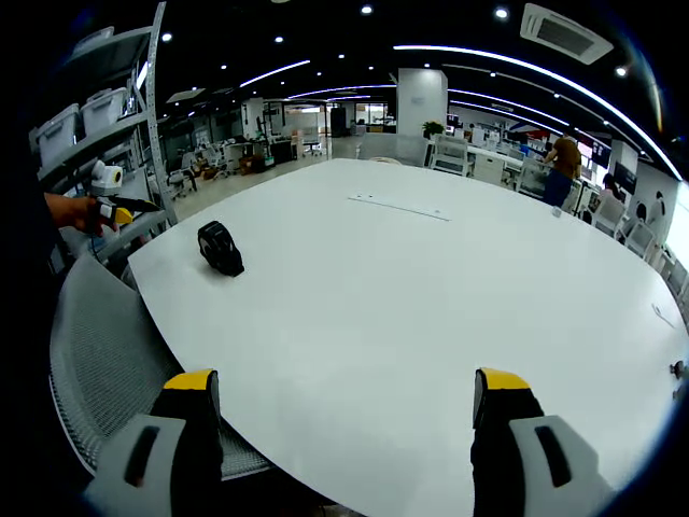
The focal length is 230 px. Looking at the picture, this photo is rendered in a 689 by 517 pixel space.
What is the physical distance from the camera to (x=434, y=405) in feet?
0.627

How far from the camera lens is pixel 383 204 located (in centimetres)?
61.8

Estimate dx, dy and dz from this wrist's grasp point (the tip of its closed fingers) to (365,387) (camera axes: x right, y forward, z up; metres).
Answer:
(0.014, 0.090, -0.066)

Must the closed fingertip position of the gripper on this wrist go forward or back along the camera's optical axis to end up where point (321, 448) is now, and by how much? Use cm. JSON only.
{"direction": "forward", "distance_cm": 3.5}

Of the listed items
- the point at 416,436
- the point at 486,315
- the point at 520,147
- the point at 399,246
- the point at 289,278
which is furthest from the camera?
the point at 520,147

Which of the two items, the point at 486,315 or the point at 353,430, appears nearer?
the point at 353,430

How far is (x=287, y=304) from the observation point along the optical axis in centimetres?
31.7

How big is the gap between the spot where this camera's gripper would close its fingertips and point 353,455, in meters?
0.115

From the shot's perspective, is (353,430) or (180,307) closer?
(353,430)

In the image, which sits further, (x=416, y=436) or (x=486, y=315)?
(x=486, y=315)

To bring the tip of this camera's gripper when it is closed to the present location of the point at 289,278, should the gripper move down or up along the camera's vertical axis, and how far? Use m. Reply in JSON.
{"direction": "up", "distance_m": 0.042}

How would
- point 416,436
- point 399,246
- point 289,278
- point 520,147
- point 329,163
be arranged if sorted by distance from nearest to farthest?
point 416,436
point 289,278
point 399,246
point 329,163
point 520,147

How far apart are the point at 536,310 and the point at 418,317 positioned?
220 mm

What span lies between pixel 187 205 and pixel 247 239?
414.4 centimetres

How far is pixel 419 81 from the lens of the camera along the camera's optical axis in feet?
13.848

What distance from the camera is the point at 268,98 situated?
5.107m

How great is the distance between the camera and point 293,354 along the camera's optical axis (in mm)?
249

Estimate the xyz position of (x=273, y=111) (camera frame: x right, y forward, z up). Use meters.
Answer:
(-2.081, 5.090, 4.355)

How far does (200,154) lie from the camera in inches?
176.60

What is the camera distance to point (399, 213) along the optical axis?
1.837 feet

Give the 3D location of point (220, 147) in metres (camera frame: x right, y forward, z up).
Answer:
(-3.222, 4.512, 3.004)

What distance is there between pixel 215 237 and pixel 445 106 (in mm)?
6461

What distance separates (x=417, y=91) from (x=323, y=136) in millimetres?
2927

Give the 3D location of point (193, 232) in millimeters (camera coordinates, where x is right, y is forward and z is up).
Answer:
(-435, 529, 96)

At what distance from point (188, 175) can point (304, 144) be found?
3.095 metres

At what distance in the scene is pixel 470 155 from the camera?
2830mm
